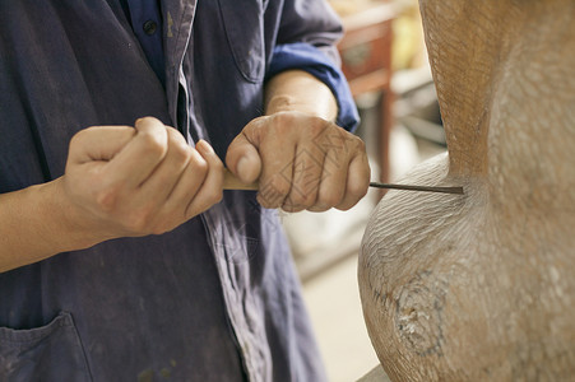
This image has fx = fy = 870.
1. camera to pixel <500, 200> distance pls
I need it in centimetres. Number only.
51.3
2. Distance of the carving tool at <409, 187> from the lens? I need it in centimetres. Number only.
58.7
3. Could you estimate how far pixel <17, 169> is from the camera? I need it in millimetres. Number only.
647
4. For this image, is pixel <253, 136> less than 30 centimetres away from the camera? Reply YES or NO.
NO
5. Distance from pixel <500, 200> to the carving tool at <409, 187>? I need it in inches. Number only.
3.4
